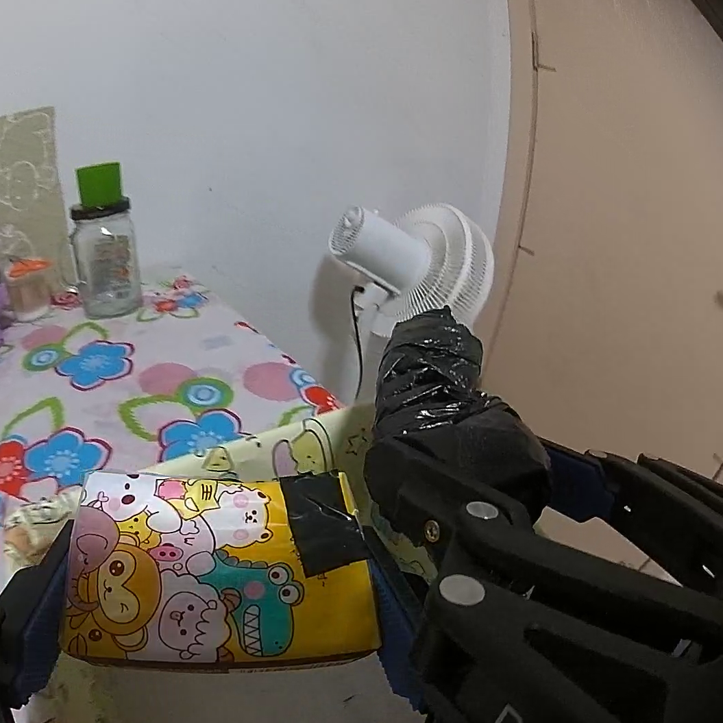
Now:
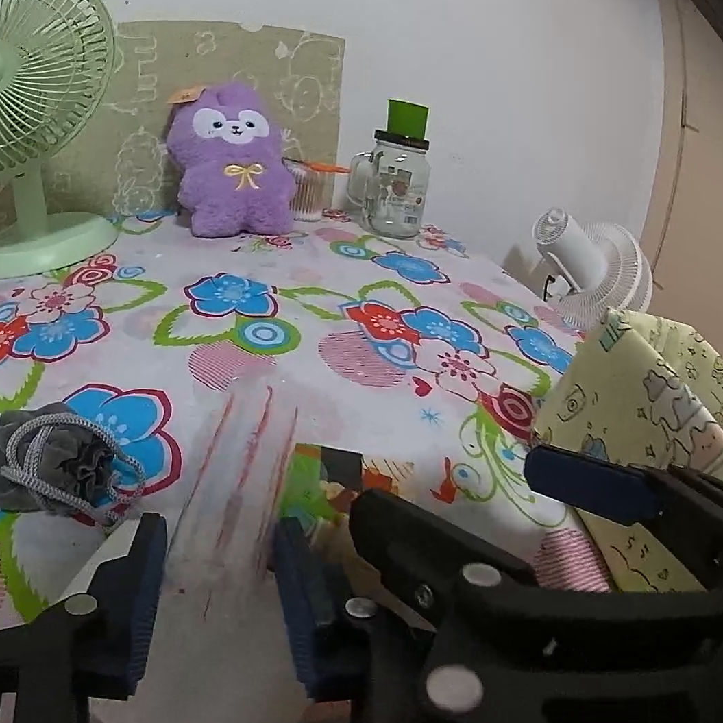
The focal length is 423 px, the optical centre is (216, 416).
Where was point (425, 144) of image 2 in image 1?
[124, 206]
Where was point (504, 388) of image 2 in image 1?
hidden
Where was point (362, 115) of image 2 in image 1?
hidden
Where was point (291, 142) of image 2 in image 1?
[16, 236]
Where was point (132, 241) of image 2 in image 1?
out of view
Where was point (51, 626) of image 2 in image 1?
on the gripper
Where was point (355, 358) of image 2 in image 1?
out of view
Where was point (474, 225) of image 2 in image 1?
[261, 252]
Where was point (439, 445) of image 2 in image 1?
out of view
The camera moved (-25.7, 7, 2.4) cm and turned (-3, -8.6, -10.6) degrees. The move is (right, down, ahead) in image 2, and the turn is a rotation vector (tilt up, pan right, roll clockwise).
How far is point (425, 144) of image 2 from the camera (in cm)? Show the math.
Same point in image 1: (124, 206)
Lens distortion: too large to triangulate
Depth by eye ≈ 39.4 cm
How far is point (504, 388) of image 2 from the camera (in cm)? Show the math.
Same point in image 1: hidden, so can't triangulate
Depth by eye ≈ 24.7 cm
